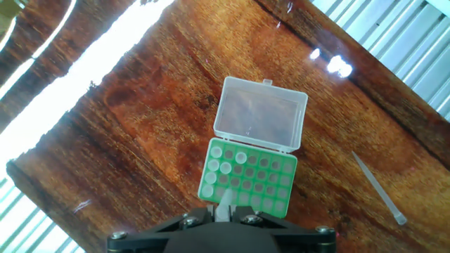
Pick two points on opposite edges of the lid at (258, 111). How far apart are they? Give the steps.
True span ≈ 13.4 cm
Edges: (219, 102), (302, 122)
Span in the image = √((302 - 219)² + (122 - 102)²) = 85 px
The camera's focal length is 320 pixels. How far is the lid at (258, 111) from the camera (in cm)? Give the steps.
Distance from the camera = focal length · true span / span in the image = 320 · 13.4 / 85 = 50.4 cm
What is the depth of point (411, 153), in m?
0.571
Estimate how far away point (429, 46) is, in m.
0.581
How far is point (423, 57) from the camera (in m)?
0.580
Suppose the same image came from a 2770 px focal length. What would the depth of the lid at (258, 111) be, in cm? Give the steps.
Distance from the camera = focal length · true span / span in the image = 2770 · 13.4 / 85 = 436.7 cm
